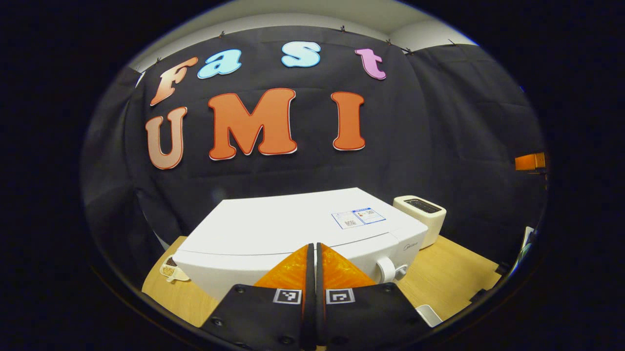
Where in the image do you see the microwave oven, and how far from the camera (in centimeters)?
(293, 234), 22.1 centimeters

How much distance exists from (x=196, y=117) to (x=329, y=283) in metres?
0.734

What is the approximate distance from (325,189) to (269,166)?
256 mm

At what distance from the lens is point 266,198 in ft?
1.315

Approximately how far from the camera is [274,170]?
599 millimetres

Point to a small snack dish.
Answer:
[171,269]

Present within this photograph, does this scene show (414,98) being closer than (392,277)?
No

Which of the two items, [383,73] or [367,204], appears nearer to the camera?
[367,204]

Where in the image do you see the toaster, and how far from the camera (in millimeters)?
(422, 214), 389 millimeters

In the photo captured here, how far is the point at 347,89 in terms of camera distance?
0.602 metres

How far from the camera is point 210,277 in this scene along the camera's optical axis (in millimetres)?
130

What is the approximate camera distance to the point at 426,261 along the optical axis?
333 millimetres

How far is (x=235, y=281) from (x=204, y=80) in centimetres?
82.5

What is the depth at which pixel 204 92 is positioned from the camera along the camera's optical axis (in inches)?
18.04

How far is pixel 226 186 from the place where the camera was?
571 mm

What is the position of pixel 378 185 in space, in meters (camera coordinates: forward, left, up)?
(0.720, -0.327, -0.043)

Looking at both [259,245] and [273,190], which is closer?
[259,245]

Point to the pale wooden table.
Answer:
(454, 273)

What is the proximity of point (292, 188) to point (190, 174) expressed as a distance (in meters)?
0.466

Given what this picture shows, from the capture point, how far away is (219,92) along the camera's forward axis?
47.5 cm

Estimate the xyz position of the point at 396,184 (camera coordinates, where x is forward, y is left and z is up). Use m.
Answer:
(0.741, -0.444, -0.037)
